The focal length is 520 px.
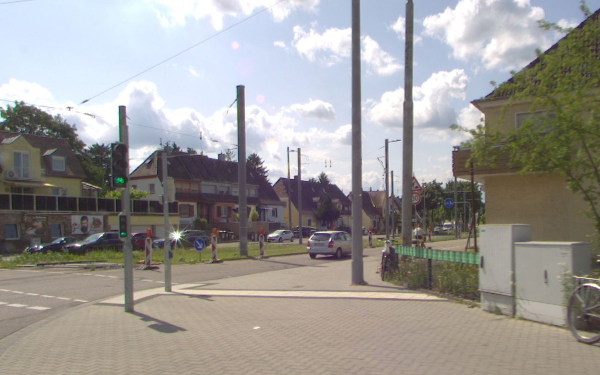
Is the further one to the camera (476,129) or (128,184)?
(128,184)

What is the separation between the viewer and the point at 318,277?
52.8 ft

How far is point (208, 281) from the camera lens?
52.9 ft

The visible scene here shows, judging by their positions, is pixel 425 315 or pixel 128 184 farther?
pixel 128 184

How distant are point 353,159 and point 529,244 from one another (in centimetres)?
633

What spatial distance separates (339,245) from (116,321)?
18742mm

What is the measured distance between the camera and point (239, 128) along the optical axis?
2756 centimetres

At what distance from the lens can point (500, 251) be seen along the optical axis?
809 centimetres

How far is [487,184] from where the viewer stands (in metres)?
20.9

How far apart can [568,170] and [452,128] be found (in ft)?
6.84

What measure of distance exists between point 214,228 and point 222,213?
5960 millimetres

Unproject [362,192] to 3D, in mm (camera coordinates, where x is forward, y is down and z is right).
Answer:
(13552, 133, 1642)

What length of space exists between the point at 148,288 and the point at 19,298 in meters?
3.28

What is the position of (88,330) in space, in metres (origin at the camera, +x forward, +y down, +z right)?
(8.08, 2.14, -3.27)

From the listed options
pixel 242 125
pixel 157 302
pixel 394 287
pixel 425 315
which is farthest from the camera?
pixel 242 125

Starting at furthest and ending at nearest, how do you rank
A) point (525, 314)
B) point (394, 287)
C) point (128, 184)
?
point (394, 287)
point (128, 184)
point (525, 314)

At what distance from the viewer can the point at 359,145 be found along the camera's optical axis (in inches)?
532

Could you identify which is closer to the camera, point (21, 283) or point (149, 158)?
point (21, 283)

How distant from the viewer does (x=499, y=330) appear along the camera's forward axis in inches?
271

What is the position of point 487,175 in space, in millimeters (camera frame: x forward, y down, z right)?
(20261, -454, 7392)

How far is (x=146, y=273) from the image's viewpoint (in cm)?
1865

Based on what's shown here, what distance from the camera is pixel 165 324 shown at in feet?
27.5

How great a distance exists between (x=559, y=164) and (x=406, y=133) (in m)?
9.92
